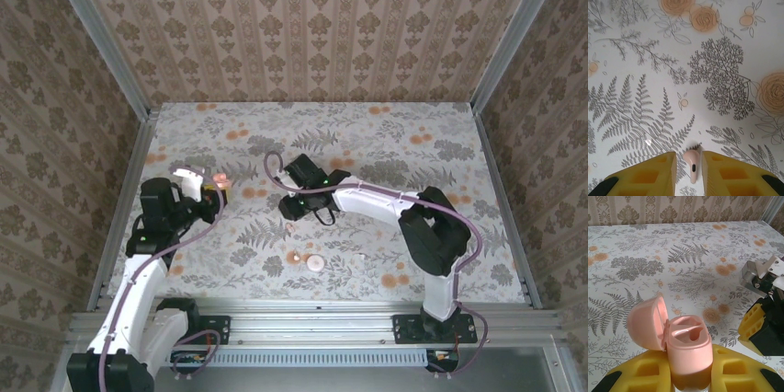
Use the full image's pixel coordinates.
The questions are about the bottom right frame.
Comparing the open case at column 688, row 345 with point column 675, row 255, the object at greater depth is point column 675, row 255.
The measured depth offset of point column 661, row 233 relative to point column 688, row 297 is one hundred forty-seven millimetres.
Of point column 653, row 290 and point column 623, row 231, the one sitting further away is point column 623, row 231.
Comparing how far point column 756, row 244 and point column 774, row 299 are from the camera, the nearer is point column 774, row 299.
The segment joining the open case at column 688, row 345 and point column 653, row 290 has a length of three hundred twenty millimetres.
